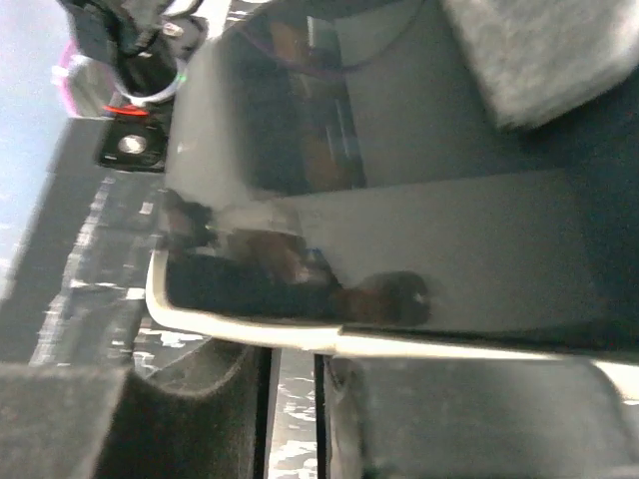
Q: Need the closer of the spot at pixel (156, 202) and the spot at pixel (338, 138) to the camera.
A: the spot at pixel (338, 138)
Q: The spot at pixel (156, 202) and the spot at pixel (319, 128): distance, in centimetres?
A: about 34.4 cm
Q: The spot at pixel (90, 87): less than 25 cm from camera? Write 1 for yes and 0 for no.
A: 0
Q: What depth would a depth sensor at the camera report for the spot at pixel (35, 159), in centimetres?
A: about 40.9 cm
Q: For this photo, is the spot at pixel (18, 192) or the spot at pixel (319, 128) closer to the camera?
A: the spot at pixel (319, 128)
